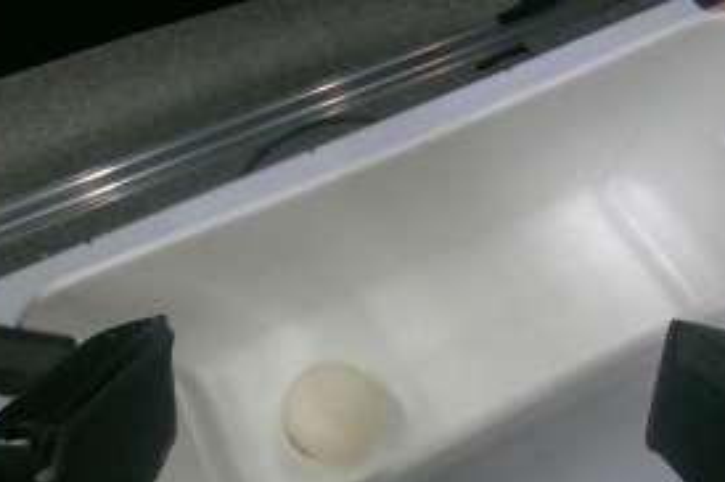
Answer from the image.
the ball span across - 5.1 centimetres.
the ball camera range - 25.2 centimetres.
